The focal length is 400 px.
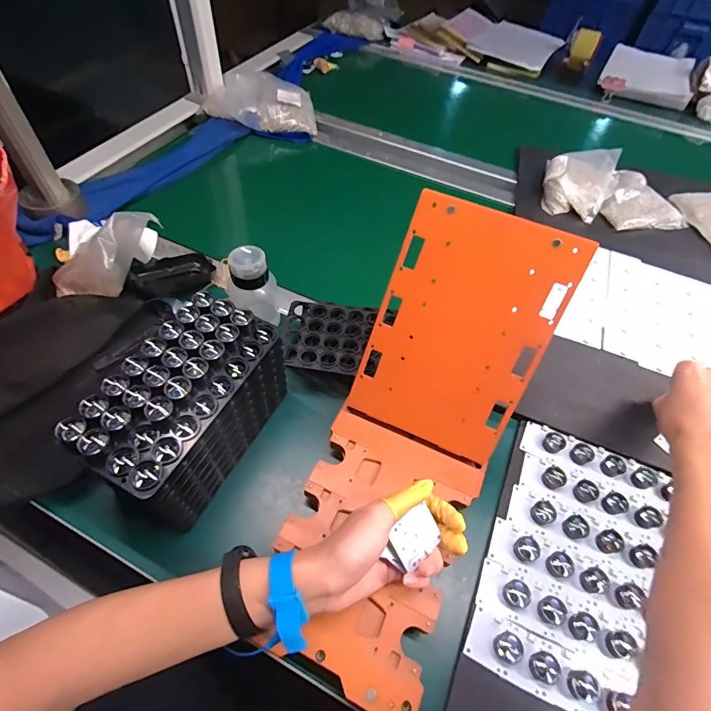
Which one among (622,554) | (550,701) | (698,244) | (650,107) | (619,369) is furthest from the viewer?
(650,107)

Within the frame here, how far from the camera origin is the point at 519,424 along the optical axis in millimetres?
489

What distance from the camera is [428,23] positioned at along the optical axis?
118.3 cm

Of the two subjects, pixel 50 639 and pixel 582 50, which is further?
pixel 582 50

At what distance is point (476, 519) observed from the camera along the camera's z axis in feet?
1.382

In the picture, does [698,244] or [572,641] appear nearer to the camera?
[572,641]

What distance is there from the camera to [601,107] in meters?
1.057

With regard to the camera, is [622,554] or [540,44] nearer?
[622,554]

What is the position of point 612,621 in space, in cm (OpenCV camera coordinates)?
(24.1, 25.0, 37.0)

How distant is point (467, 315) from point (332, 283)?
76.7cm

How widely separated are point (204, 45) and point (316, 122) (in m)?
0.314

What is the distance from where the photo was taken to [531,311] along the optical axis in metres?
0.371

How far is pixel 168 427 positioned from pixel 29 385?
0.238 meters

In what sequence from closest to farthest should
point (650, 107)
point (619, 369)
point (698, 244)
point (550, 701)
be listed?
point (550, 701) → point (619, 369) → point (698, 244) → point (650, 107)

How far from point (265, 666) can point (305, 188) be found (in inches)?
36.47

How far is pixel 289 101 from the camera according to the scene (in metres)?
0.849

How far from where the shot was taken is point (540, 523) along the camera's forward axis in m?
0.419

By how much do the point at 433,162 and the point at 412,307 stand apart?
60.3cm

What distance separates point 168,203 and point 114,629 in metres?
0.705

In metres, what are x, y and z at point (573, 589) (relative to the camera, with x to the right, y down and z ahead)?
(0.214, 0.230, 0.386)

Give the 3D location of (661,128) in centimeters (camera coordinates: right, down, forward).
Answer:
(80.3, -59.3, 108.2)

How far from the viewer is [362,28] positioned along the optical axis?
116.8 centimetres

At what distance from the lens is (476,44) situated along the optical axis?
1.142 meters
